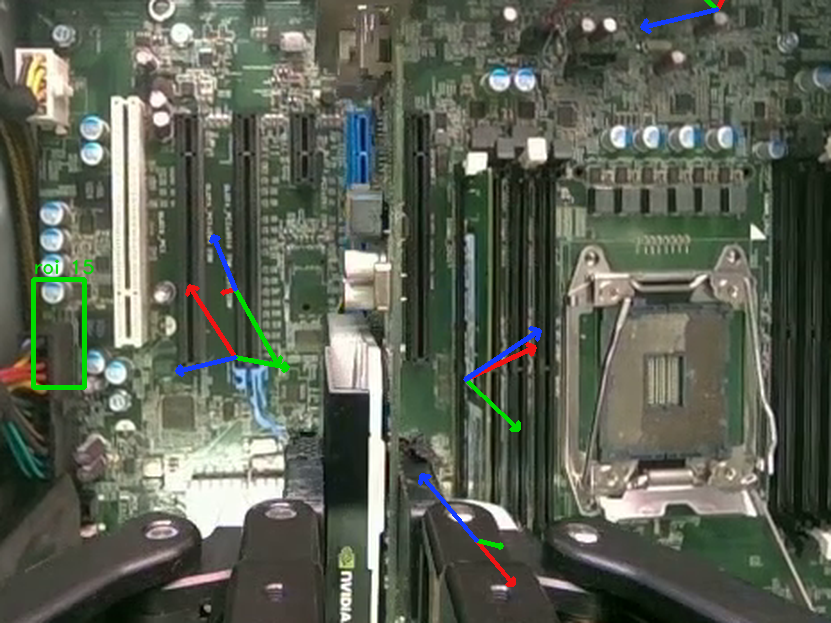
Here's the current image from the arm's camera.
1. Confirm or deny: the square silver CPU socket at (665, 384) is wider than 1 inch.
Yes
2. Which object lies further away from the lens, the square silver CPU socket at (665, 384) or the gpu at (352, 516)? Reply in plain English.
The square silver CPU socket is further.
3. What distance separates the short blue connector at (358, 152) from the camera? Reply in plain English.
Close to 10 inches.
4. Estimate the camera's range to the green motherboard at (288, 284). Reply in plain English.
Around 10 inches.
